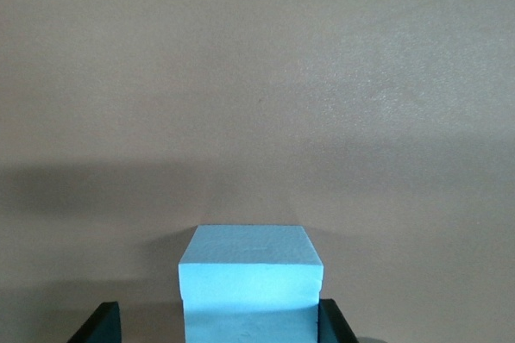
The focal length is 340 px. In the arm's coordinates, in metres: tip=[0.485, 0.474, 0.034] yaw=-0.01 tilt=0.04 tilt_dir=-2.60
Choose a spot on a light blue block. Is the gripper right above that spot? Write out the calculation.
Light blue block: at (251, 278)
Spot straight below the gripper: (218, 306)
Offset right in the image ≈ 0.016 m
Offset up in the image ≈ 0.023 m
Image right, in the arm's axes = (cos(yaw), sin(yaw)) = (cos(-0.01), sin(-0.01)) = (1.000, -0.010)
Image up, in the arm's axes = (-sin(yaw), cos(yaw)) = (0.010, 1.000)
Move = offset right * image right + offset up * image up = 0.016 * (1.000, -0.010) + 0.023 * (0.010, 1.000) = (0.016, 0.023) m
Goal = tip + move = (0.485, 0.474) + (0.016, 0.023) = (0.501, 0.497) m
Length of the move = sqrt(0.016^2 + 0.023^2) = 0.028 m
Lined up (within 0.02 m)? 0.028 >= 0.02, so no
